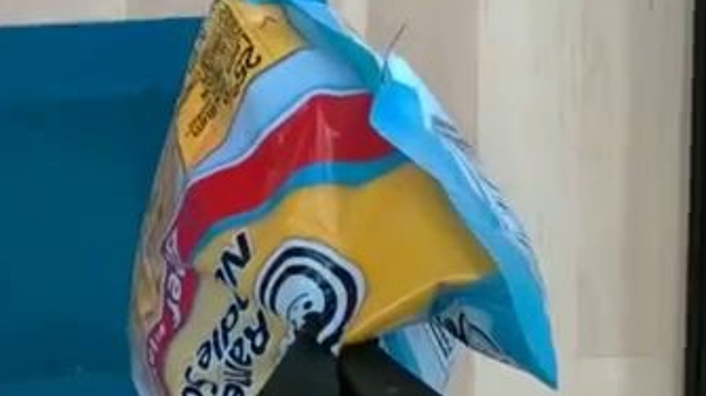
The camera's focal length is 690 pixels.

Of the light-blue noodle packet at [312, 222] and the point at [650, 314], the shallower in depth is the light-blue noodle packet at [312, 222].
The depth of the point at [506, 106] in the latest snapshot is 29.8 centimeters.
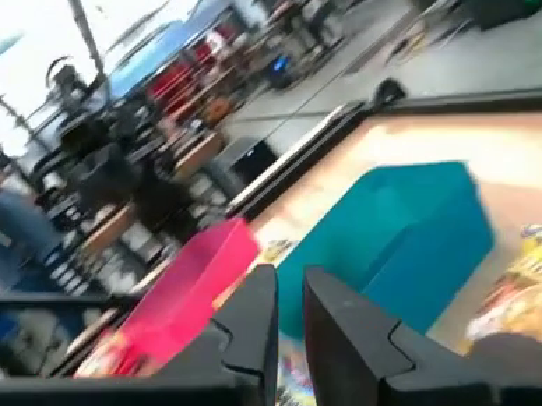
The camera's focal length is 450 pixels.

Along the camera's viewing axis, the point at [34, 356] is 78.0 centimeters out.
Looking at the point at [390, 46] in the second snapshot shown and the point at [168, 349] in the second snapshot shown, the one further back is the point at [390, 46] in the second snapshot shown.
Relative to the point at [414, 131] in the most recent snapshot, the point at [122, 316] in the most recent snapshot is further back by 16.9 centimeters.
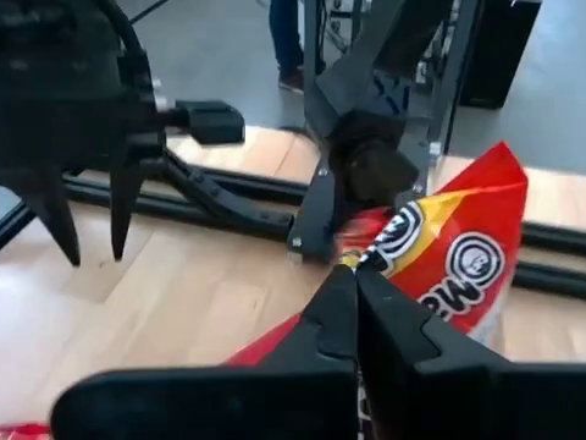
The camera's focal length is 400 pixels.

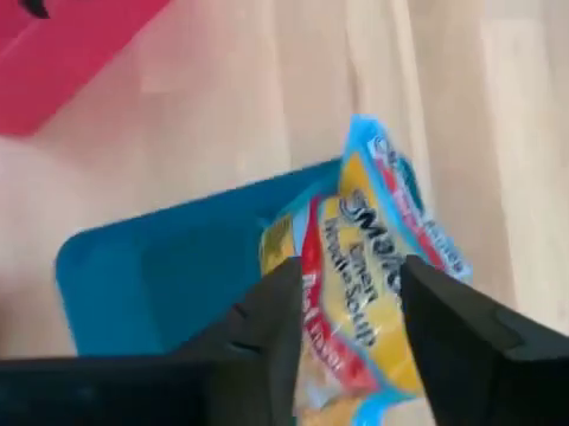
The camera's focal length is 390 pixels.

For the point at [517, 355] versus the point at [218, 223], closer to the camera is the point at [517, 355].
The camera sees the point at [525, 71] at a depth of 25.2 centimeters.
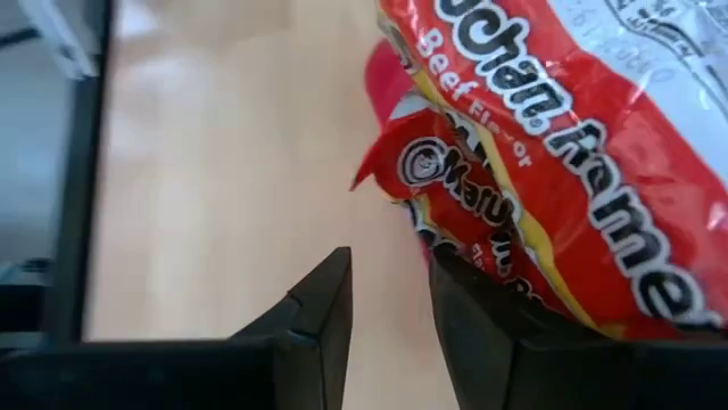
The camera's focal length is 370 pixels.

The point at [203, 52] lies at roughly 23.8 centimeters from the camera.
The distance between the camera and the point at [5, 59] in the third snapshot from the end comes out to 17.6 centimeters.
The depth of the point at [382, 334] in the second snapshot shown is 7.1 centimeters.
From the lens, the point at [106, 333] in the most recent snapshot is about 21.5 centimeters away.
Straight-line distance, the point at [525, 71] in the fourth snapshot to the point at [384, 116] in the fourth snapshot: 10.4 centimeters.
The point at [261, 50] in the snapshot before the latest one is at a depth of 26.3 centimeters.
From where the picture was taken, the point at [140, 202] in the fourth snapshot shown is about 26.5 centimeters away.
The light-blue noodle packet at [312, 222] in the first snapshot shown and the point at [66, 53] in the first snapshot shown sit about 19.0 centimeters from each other.
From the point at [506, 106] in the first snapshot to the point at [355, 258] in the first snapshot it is 21.1 centimeters.
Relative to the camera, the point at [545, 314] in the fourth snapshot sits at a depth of 24.6 centimeters.
